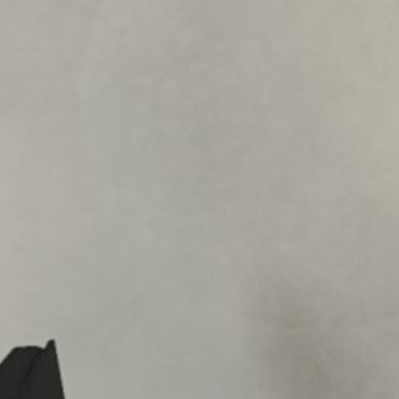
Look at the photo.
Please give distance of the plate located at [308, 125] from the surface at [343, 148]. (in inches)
Taking depth into account, the plate located at [308, 125] and the surface at [343, 148] are 0.5 inches apart.

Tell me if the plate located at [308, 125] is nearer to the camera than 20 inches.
yes

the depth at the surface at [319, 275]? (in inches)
The camera is separated from the surface at [319, 275] by 10.5 inches.

